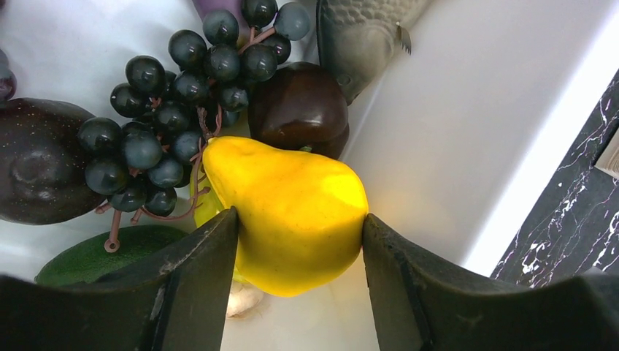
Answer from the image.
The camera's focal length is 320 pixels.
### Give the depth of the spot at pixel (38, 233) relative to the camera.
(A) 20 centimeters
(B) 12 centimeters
(A) 20 centimeters

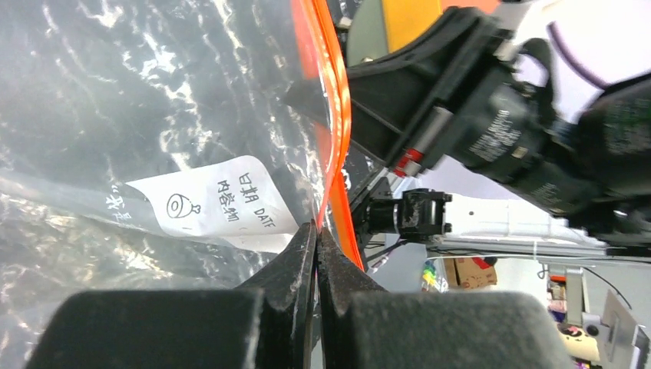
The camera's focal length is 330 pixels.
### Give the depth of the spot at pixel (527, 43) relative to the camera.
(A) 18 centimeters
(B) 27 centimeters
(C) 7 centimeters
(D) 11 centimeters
(A) 18 centimeters

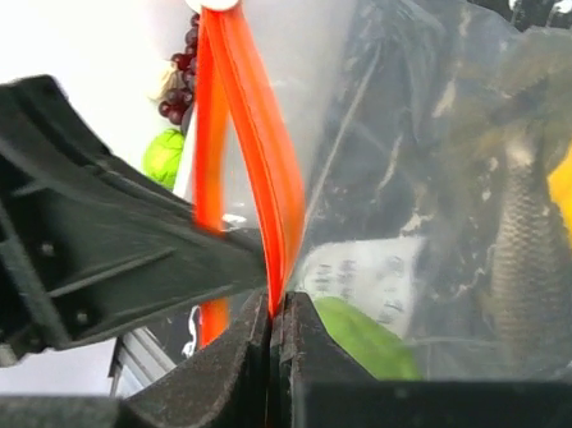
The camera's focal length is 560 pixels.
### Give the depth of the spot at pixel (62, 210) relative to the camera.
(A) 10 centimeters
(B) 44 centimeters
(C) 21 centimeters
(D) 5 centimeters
(C) 21 centimeters

